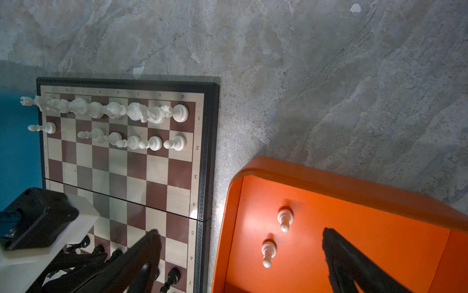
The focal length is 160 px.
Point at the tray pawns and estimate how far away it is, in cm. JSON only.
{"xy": [285, 218], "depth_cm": 16.3}
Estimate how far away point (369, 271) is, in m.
0.064
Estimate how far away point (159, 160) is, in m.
0.198
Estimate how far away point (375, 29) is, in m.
0.142
